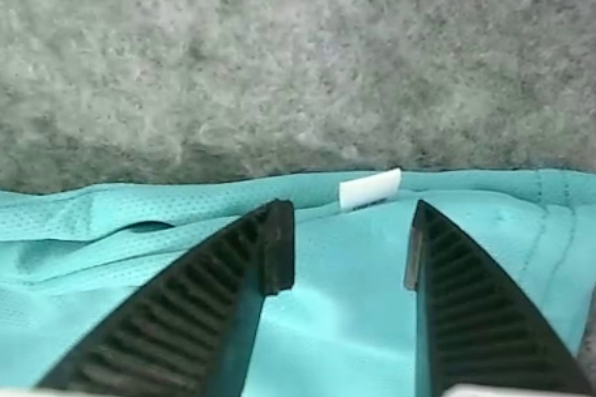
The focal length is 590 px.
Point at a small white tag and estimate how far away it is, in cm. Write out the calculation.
Pixel: (371, 190)
Edges: (338, 198), (401, 182)
Span in pixels = √((401 - 338)² + (198 - 182)²) = 65 px
Physical span ≈ 1.7 cm
Distance from the camera = focal length × physical span / span in pixels = 590 × 1.7 / 65 = 15.4 cm
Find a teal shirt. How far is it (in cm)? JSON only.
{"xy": [519, 243], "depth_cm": 14.9}
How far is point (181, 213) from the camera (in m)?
0.15
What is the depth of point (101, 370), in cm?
8.0
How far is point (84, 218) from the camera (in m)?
0.15
